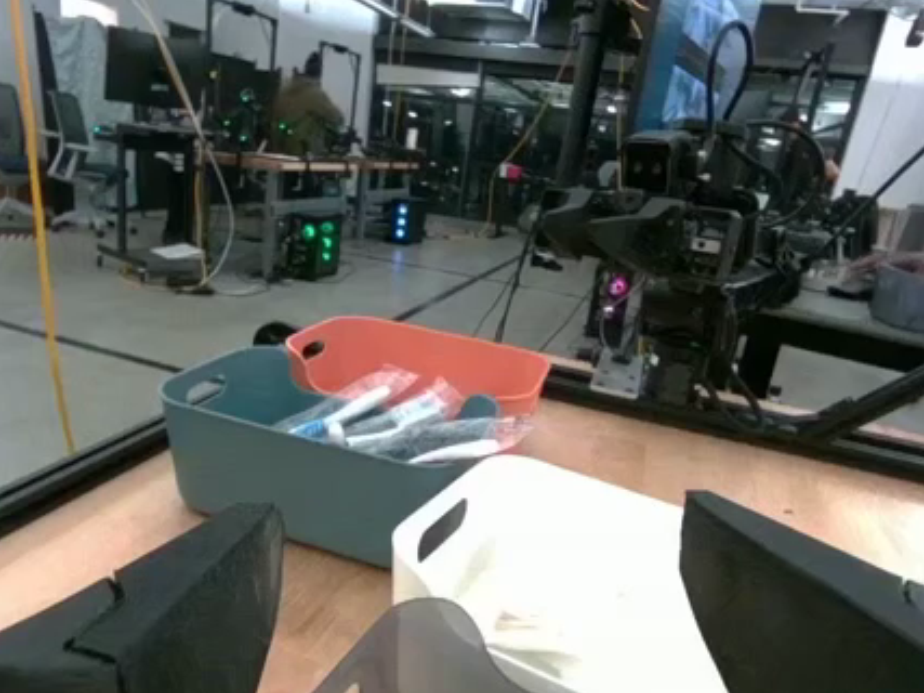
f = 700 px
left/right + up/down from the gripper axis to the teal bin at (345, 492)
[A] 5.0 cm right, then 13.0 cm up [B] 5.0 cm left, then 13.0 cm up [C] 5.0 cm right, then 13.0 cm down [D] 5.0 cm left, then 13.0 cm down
D

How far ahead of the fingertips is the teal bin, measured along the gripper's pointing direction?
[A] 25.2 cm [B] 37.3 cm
A

